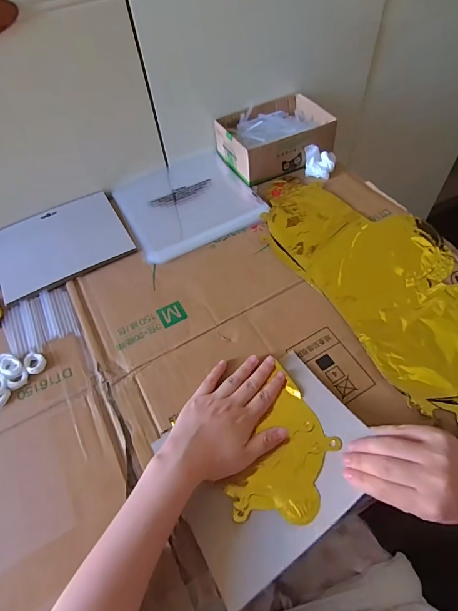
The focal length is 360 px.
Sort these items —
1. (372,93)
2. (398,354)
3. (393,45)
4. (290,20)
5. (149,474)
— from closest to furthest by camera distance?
(149,474) → (398,354) → (290,20) → (393,45) → (372,93)

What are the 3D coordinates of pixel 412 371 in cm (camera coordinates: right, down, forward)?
(21.3, 7.6, 41.7)

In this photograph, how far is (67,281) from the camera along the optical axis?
53.9 cm

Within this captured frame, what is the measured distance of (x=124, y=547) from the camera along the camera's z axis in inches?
11.97

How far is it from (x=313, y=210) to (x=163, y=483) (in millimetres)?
446

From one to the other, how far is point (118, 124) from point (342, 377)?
1.852 ft

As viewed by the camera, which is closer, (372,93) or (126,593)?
(126,593)

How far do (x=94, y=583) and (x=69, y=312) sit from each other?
319 mm

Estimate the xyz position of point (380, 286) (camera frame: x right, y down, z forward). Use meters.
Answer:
(0.210, -0.027, 0.492)

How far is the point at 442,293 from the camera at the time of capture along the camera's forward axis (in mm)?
476

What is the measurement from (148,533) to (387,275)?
1.364ft

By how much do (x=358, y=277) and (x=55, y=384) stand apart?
1.366 ft

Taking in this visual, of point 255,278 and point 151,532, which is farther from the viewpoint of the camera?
point 255,278

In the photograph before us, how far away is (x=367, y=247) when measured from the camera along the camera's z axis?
0.53 meters

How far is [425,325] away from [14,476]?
0.50 metres

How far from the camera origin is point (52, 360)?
466mm

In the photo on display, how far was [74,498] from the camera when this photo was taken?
379 millimetres

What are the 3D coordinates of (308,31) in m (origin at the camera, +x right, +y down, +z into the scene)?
(0.148, -0.504, 0.638)

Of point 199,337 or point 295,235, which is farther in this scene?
point 295,235

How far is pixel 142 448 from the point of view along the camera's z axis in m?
0.40

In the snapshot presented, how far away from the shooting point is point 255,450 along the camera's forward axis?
36.8cm

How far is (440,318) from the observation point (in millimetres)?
456

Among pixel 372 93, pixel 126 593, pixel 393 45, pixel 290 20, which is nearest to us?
pixel 126 593
